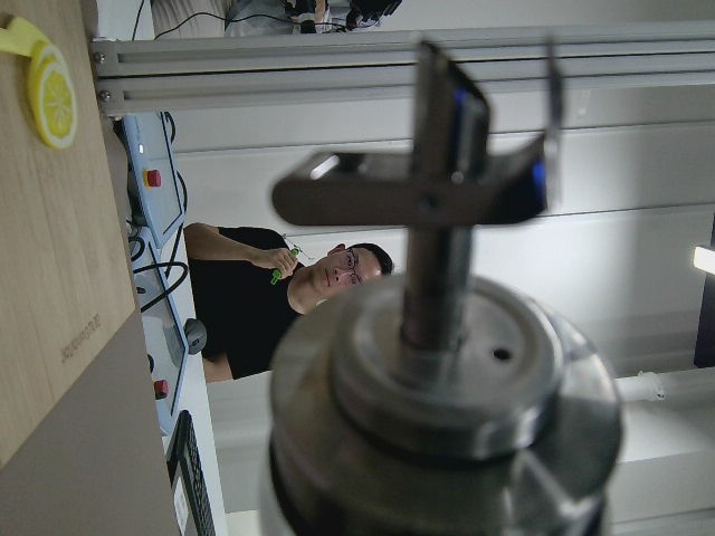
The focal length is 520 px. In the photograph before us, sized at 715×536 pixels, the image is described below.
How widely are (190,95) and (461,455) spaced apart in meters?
0.46

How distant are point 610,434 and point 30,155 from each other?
1.155 ft

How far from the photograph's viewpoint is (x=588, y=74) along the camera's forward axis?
20.77 inches

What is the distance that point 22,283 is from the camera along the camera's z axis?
1.003ft

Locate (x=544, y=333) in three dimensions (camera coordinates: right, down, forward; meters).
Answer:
(0.054, 0.020, 0.151)

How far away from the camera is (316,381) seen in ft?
0.49

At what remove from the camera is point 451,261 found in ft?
0.44

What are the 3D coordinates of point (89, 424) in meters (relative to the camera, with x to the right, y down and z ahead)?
(-0.217, 0.128, 0.416)

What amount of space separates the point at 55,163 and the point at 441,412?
34.4cm

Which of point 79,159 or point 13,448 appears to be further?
point 79,159

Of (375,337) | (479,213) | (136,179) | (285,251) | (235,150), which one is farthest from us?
(235,150)

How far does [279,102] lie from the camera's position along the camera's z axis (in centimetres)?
50.2

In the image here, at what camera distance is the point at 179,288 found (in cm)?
112.6

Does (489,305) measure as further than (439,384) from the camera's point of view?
Yes

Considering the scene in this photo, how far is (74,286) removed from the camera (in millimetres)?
373

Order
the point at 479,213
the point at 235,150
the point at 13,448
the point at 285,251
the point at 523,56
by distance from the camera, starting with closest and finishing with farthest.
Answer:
the point at 479,213 → the point at 13,448 → the point at 523,56 → the point at 285,251 → the point at 235,150

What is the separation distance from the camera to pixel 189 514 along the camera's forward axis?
820mm

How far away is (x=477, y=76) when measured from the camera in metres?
0.52

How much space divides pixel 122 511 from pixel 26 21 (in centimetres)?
40.3

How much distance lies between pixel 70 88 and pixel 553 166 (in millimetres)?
363

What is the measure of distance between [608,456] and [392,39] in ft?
1.51

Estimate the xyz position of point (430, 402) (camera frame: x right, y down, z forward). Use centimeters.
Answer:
(1.8, 3.5, 13.1)

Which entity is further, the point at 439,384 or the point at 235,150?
the point at 235,150
